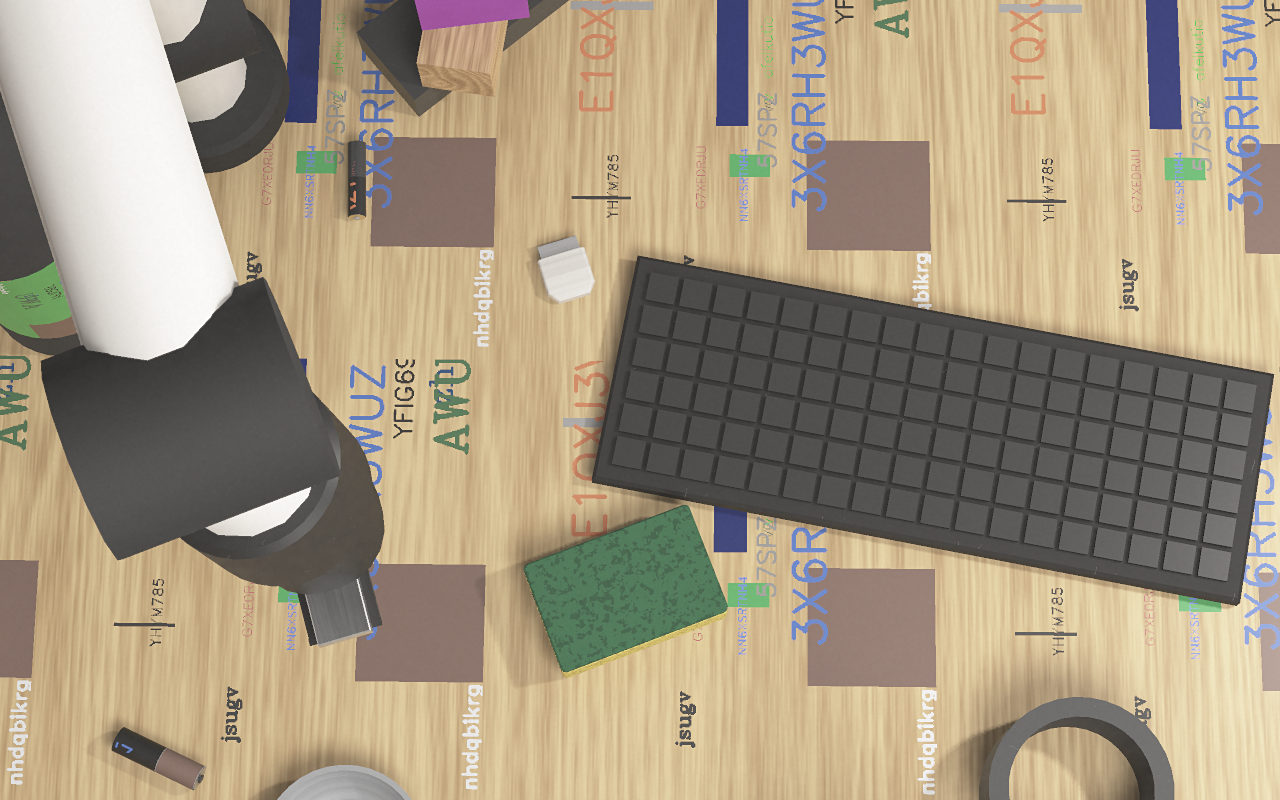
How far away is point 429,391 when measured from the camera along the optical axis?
154.4 cm

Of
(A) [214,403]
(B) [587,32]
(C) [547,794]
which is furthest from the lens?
(B) [587,32]

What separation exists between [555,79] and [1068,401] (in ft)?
1.13

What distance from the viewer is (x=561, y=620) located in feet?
4.87

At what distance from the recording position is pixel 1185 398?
4.998 ft

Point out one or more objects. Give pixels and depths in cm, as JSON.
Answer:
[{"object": "battery", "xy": [158, 758], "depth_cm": 148.5}, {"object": "sponge", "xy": [626, 591], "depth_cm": 148.8}]

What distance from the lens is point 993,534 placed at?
150.4 centimetres

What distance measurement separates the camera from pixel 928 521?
59.31 inches

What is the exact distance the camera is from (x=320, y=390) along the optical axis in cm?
154.5

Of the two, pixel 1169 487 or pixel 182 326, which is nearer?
pixel 182 326

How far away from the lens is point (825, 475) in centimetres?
151.3

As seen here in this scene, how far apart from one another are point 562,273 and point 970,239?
0.23 meters

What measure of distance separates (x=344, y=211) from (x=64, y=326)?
17.4 cm

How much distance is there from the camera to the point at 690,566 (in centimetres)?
149.0

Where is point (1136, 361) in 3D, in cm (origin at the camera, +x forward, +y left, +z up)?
(152.9, -27.4, 2.1)

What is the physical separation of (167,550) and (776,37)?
0.45 meters

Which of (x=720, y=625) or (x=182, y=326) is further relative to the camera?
(x=720, y=625)

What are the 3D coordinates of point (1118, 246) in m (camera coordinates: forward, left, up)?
(1.558, -0.269, 0.086)
